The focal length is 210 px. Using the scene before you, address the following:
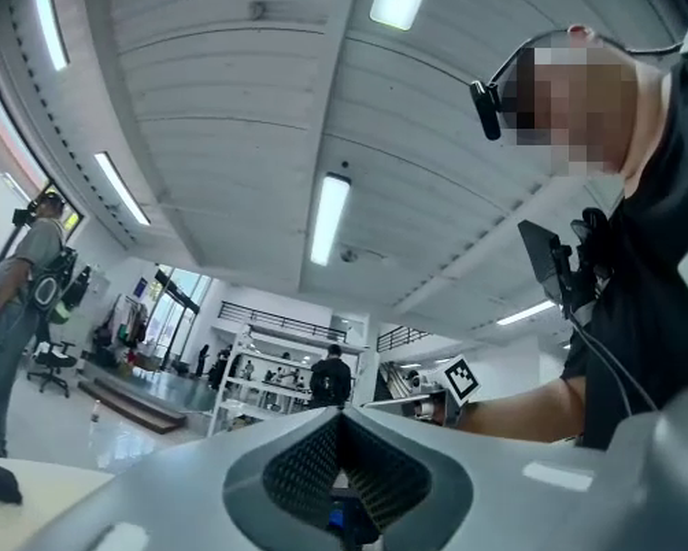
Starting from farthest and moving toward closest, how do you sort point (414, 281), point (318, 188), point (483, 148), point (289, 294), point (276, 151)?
1. point (289, 294)
2. point (414, 281)
3. point (318, 188)
4. point (276, 151)
5. point (483, 148)

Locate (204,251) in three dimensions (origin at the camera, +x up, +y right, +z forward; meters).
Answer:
(0.482, -2.426, 3.245)

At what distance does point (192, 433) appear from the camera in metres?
2.05

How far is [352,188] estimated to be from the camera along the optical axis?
194.2 cm

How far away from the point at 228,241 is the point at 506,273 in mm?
4029

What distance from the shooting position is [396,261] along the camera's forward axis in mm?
2312

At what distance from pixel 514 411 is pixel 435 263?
2.66 meters

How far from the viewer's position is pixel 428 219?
6.851 ft

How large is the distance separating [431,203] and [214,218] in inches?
104.08

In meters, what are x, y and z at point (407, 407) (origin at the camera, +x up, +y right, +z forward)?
(-0.182, 0.091, 0.245)

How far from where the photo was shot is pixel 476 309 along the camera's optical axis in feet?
11.30

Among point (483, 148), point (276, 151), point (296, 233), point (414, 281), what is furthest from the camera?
point (414, 281)

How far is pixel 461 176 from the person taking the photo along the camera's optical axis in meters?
1.60

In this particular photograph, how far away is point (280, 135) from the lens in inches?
61.10

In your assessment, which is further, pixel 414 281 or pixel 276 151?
pixel 414 281

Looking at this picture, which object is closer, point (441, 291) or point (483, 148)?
point (483, 148)

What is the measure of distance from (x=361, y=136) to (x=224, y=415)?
379.9 centimetres

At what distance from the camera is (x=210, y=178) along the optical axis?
1.98 metres

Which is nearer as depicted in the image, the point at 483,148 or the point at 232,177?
the point at 483,148

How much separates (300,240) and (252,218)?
0.69 m

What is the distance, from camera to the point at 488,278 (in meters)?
2.65

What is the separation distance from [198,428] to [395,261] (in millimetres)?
3758

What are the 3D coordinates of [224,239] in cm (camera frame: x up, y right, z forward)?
(59.0, -179.9, 288.1)
